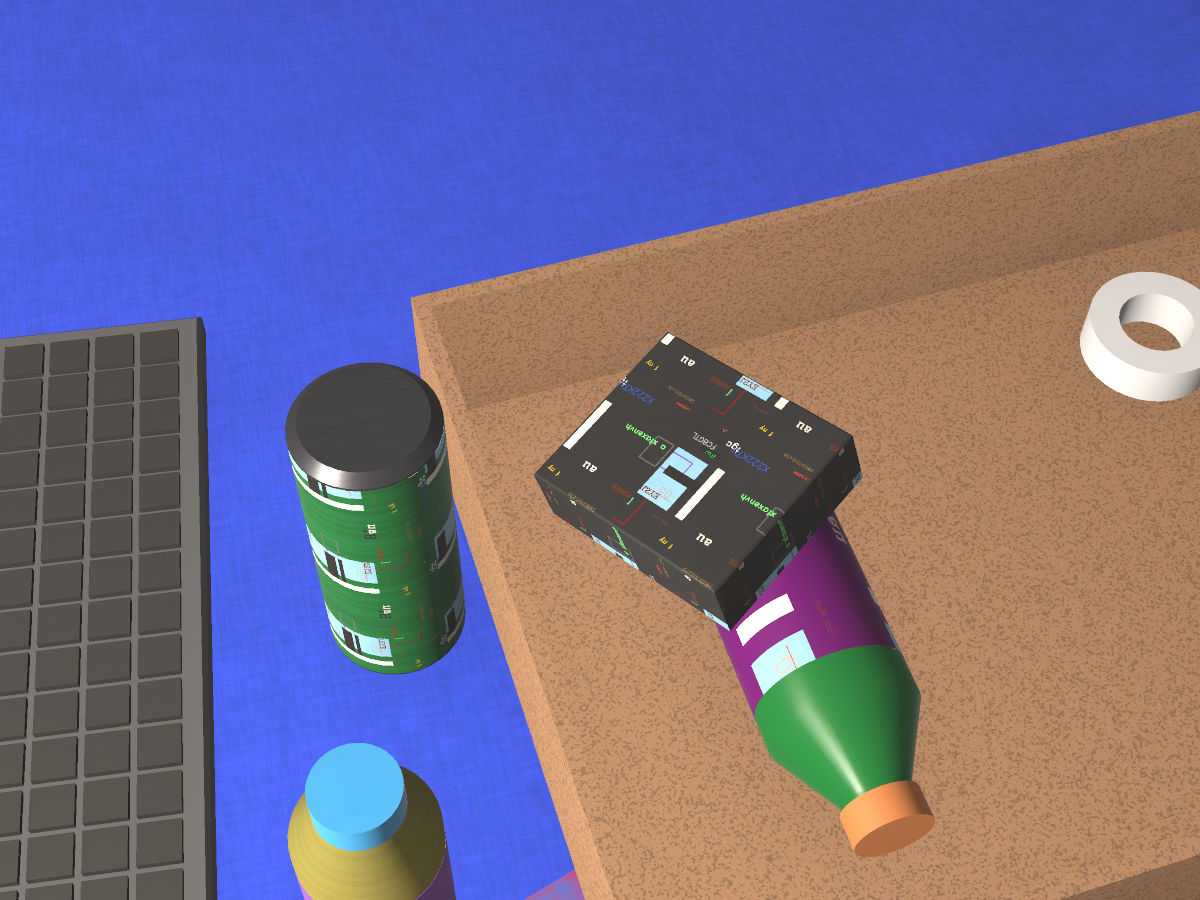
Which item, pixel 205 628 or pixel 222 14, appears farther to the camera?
pixel 222 14

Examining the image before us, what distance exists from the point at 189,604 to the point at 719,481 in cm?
21.5

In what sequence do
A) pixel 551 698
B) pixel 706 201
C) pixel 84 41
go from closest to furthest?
pixel 551 698 < pixel 706 201 < pixel 84 41

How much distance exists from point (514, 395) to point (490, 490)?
11.9 centimetres

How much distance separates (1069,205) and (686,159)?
18.3 centimetres

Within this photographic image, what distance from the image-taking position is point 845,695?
1.992 ft

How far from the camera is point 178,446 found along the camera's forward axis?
0.723m

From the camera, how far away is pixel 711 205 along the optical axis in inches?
32.53

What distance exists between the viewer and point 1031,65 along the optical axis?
88.3 cm

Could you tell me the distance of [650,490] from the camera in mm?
631

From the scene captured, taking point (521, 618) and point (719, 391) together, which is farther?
point (719, 391)

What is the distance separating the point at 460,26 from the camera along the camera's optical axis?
0.898 metres

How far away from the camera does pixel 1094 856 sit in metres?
0.634

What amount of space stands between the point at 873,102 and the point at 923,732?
345mm

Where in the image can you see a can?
[379, 514]

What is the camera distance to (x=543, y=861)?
0.637m

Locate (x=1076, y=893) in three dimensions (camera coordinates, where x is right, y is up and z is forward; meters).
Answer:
(0.149, -0.139, 0.550)

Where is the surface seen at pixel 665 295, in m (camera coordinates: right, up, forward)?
(0.027, 0.064, 0.729)
